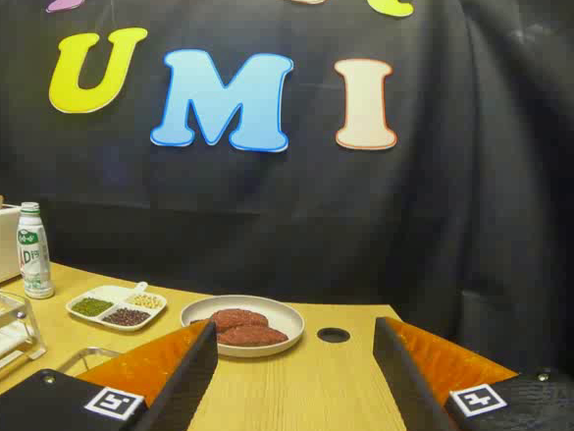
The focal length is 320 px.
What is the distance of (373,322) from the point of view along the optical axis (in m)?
0.497

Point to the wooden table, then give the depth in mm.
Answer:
(291, 430), 239 mm

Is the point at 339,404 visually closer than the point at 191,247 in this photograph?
Yes

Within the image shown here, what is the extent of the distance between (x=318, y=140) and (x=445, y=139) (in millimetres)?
370

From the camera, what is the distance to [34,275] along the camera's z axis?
44.0cm

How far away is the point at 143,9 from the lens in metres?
0.728

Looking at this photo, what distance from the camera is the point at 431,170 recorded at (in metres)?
0.812

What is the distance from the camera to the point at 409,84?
81.1cm

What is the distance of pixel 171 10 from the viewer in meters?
0.739

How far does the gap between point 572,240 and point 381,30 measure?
860 mm

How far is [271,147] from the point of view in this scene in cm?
77.9

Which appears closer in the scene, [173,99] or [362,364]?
[362,364]

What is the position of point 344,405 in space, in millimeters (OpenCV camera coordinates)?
(58, 231, 278)

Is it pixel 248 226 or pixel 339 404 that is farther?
pixel 248 226

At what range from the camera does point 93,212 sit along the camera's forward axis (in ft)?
2.358

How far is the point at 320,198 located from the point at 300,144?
16.3cm

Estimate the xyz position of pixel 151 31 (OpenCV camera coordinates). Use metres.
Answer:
(-0.406, -0.607, 0.734)

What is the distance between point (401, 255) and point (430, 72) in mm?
628
